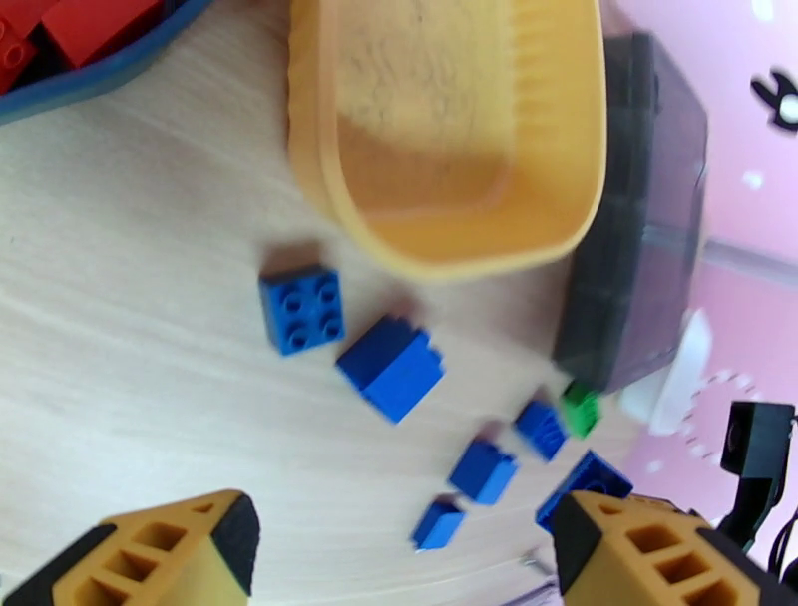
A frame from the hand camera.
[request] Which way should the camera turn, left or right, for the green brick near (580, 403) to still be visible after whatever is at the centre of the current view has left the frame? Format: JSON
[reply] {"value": "right"}
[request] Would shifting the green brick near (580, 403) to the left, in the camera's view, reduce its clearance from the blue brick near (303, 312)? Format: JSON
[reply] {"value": "yes"}
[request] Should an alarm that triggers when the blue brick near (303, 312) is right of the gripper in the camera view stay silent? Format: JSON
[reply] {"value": "yes"}
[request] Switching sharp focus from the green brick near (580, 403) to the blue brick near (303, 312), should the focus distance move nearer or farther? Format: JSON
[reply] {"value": "nearer"}
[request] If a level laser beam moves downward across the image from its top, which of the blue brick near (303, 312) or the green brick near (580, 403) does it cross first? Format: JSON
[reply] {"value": "the blue brick"}
